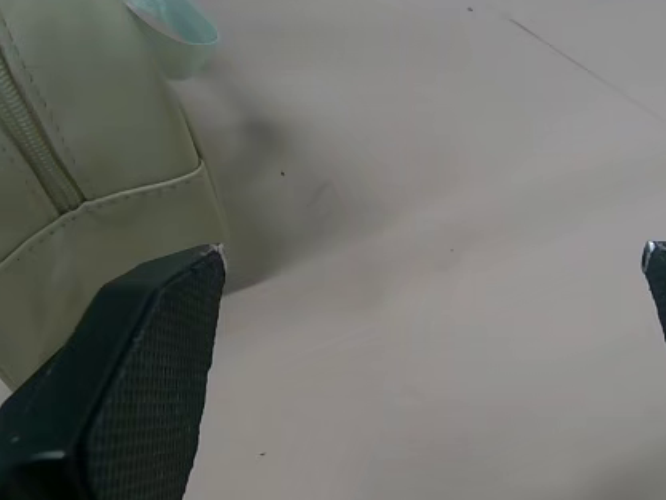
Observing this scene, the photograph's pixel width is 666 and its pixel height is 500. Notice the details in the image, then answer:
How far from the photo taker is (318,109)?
1.116ft

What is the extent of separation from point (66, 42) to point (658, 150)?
0.872ft

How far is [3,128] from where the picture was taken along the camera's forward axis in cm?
19.2

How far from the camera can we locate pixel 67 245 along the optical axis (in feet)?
0.72

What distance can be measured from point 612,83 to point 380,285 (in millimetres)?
191

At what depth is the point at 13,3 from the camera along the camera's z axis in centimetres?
18.2

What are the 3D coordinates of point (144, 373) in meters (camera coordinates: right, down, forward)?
(-0.020, 0.013, 0.071)

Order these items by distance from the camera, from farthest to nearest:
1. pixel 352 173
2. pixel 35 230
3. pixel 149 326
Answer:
pixel 352 173, pixel 35 230, pixel 149 326

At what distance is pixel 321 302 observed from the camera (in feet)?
0.84

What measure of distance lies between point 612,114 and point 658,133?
0.083 ft

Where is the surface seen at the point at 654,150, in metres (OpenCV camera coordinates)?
(0.159, -0.049, 0.301)

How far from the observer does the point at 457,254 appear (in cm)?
26.5

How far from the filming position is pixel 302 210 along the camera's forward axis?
0.952 ft

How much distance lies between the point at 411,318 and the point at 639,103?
19.0cm

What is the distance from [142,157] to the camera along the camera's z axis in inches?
8.55

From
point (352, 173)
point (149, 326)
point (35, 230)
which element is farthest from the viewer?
point (352, 173)

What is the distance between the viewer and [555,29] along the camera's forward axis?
0.38m

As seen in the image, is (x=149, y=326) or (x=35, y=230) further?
(x=35, y=230)

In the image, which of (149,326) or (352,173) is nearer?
(149,326)

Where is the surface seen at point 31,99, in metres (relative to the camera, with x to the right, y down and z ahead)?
(-0.090, -0.045, 0.191)

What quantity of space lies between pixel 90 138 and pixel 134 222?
35 millimetres

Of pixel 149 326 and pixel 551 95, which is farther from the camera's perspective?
pixel 551 95

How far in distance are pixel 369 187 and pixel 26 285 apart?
0.15 metres
